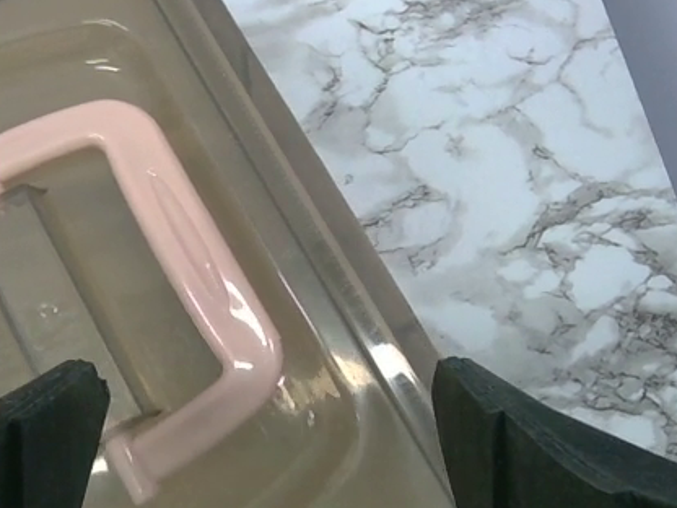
point-to-point distance the spot at pixel (x=181, y=287)–the pink handle near (x=183, y=271) ... 0.5 centimeters.
depth reading for the spot at pixel (x=419, y=26) ... 46.8 centimeters.
camera depth of the pink handle near (x=183, y=271) ... 18.8 centimeters.
the spot at pixel (x=187, y=479) depth (from camera) ... 17.6 centimeters.
distance camera to the spot at pixel (x=373, y=266) ... 19.9 centimeters.
